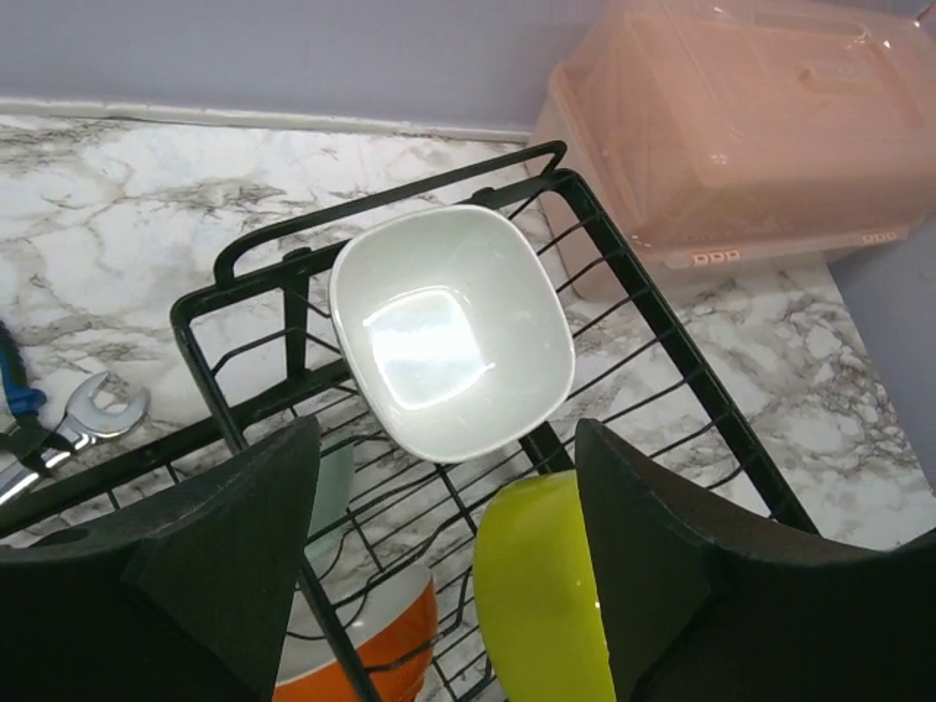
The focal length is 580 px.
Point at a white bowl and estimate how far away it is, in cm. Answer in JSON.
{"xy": [454, 329], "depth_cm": 26.9}
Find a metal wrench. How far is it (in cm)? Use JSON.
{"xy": [85, 424], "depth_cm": 39.3}
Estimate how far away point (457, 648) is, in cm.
42.4
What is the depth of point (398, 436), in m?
0.216
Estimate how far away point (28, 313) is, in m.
0.414
